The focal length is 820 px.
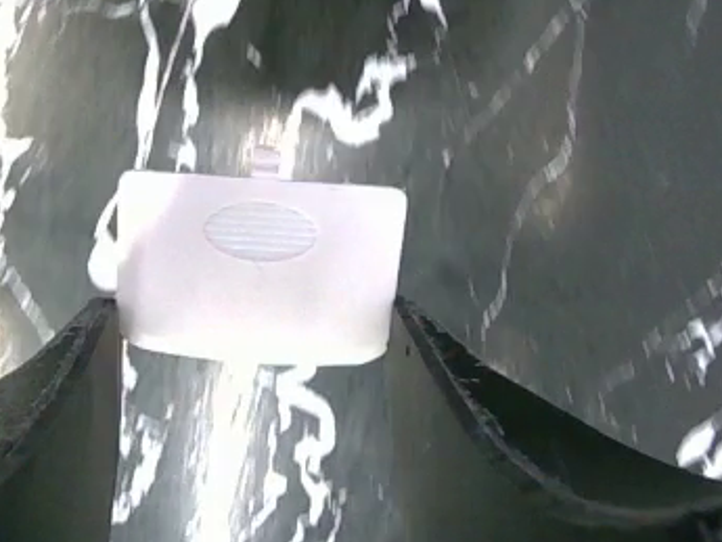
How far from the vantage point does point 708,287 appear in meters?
0.222

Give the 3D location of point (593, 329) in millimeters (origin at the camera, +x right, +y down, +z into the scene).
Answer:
(61, 15, 228)

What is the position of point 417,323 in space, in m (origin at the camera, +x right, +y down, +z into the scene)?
(0.008, 0.008, 0.130)

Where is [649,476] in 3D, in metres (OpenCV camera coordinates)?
(0.025, 0.018, 0.076)

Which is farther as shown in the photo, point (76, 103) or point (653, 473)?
point (76, 103)

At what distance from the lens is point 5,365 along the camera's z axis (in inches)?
8.77

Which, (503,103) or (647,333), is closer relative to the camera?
(503,103)

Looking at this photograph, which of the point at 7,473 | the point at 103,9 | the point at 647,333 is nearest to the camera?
the point at 7,473

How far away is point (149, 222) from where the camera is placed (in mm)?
140

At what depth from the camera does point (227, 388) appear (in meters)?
0.233

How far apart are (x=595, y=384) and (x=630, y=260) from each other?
0.042 metres

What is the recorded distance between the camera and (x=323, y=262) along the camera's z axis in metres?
0.147

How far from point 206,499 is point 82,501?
165mm

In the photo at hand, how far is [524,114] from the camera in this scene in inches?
7.44

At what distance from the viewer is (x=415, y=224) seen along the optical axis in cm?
20.5

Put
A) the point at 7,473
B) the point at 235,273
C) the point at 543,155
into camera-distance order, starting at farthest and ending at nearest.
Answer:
the point at 543,155 → the point at 235,273 → the point at 7,473

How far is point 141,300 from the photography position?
0.478ft

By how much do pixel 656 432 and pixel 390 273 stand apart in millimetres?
138

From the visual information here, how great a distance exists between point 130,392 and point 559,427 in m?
0.165

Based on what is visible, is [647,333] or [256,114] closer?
[256,114]

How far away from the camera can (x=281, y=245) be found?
145 millimetres

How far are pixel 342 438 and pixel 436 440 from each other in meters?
0.148

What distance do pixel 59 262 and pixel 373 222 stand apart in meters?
0.099
